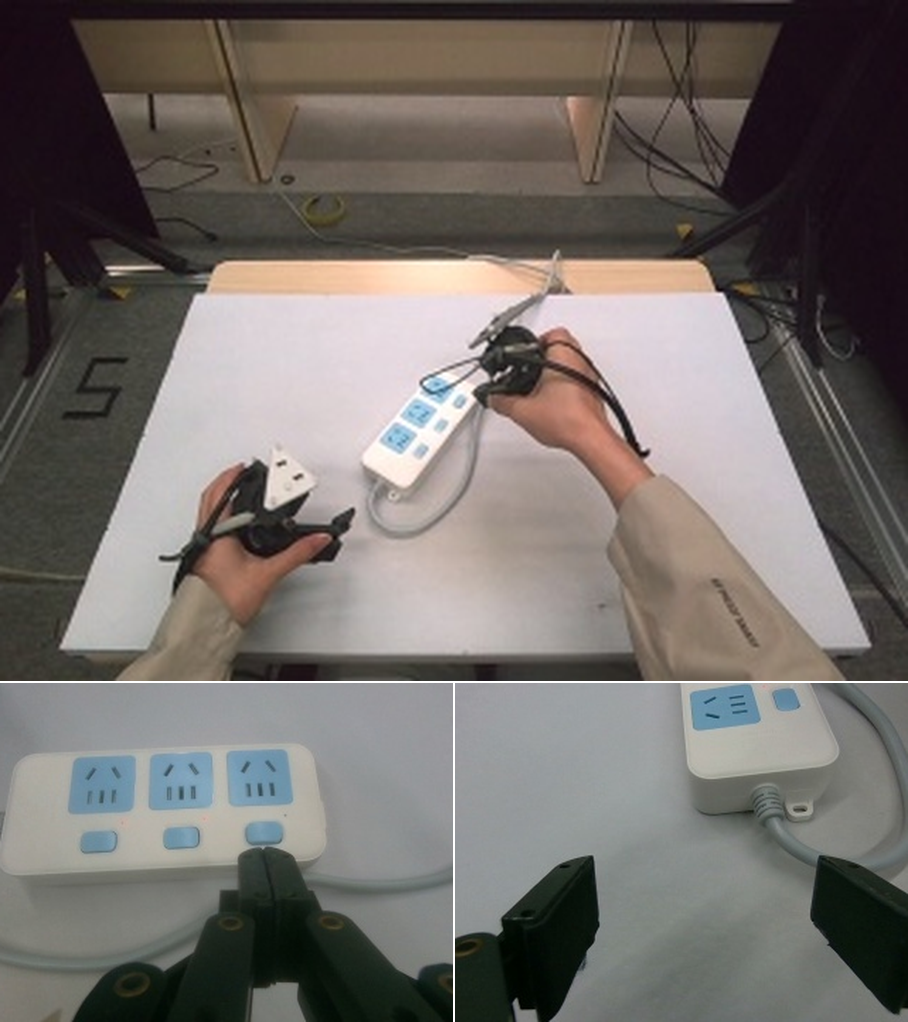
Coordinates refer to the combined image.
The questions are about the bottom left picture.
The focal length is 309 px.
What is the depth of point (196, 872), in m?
0.165
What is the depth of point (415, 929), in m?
0.175
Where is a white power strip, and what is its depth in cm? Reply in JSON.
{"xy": [163, 816], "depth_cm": 16.0}
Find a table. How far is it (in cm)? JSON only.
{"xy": [395, 740], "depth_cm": 21.0}
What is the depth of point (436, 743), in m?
0.211
